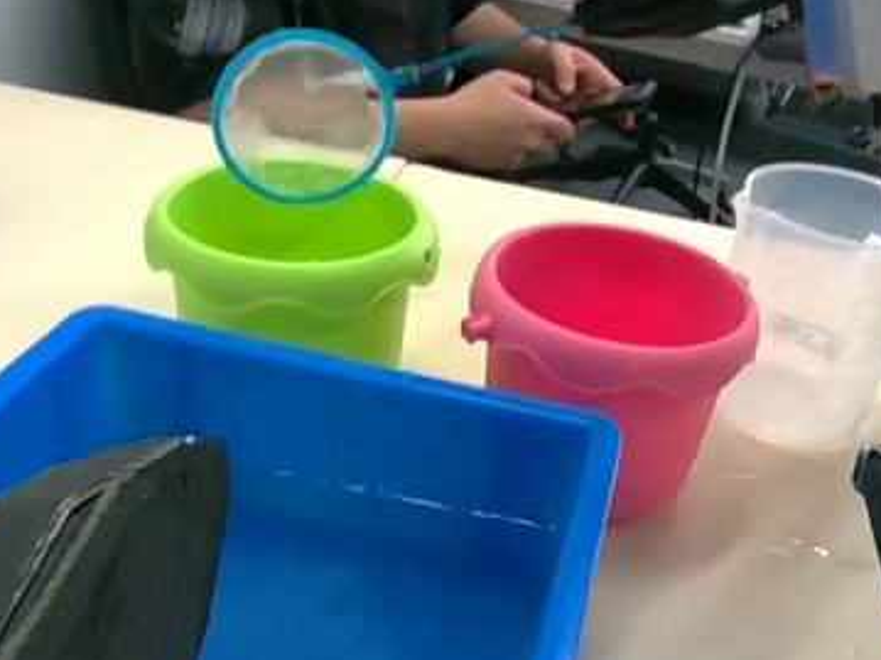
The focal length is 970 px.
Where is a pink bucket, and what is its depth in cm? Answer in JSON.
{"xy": [565, 290], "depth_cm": 42.0}
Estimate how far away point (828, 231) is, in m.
0.471
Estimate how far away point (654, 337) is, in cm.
42.6
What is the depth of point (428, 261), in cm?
38.6
